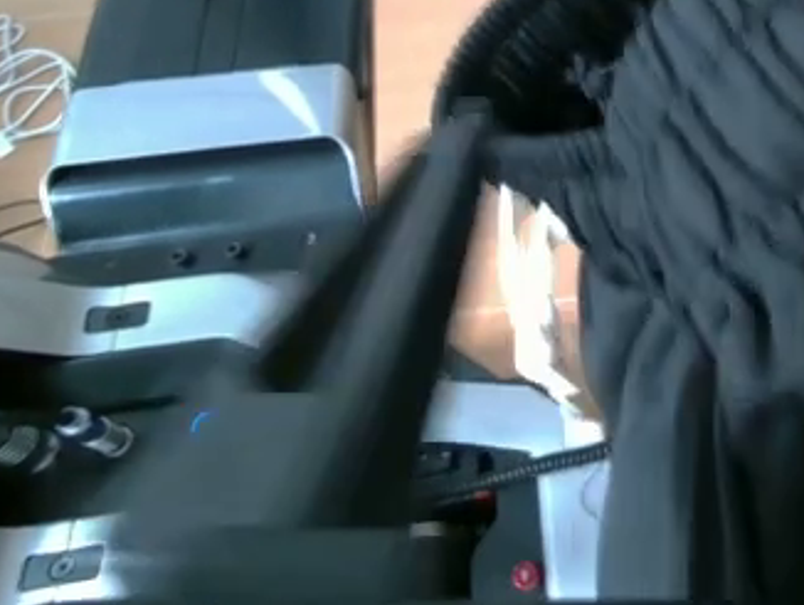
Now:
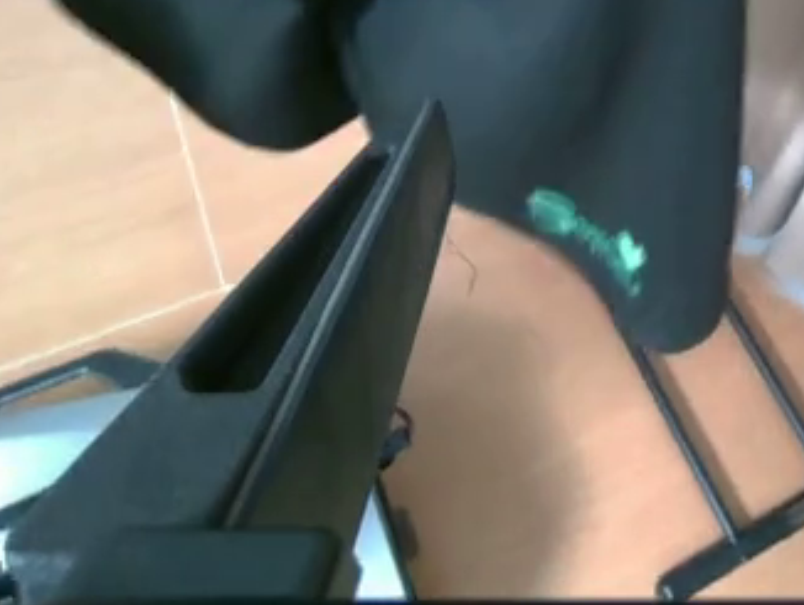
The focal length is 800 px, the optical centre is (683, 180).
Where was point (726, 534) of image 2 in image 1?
out of view
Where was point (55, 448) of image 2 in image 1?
hidden
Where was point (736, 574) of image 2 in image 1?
out of view
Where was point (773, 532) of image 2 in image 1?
out of view
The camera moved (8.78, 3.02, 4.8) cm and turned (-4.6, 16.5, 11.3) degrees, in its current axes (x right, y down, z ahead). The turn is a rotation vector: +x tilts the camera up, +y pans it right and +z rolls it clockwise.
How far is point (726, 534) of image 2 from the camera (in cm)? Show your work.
In image 1: out of view, so can't triangulate
Estimated depth ~ 112.7 cm
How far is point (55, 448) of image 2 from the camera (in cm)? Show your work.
In image 1: hidden, so can't triangulate
Estimated depth ~ 82.6 cm
